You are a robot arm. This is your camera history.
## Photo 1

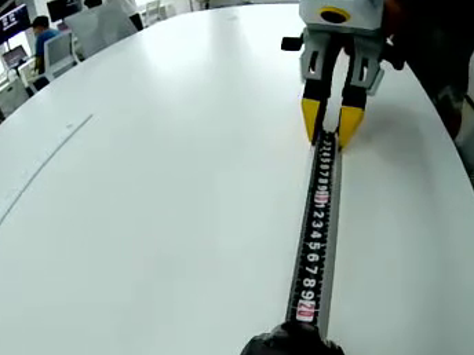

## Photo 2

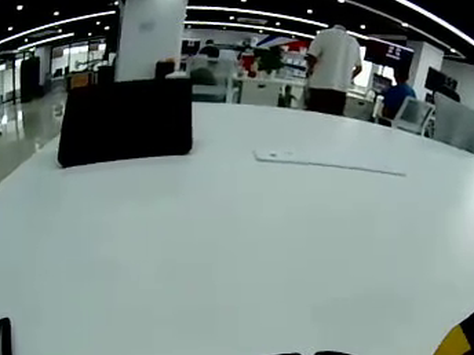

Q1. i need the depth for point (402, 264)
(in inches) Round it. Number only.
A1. 9

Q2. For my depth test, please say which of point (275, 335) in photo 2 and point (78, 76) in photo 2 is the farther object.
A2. point (78, 76) in photo 2

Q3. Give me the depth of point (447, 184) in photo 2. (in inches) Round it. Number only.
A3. 19

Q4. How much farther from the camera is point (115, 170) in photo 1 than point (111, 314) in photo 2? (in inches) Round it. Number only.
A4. 6

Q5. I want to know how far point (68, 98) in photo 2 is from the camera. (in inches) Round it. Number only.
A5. 17

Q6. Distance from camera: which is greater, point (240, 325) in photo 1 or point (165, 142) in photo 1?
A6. point (165, 142) in photo 1

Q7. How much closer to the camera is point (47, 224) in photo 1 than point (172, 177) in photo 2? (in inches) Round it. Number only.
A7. 3

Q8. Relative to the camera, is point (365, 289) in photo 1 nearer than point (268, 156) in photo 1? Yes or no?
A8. Yes.

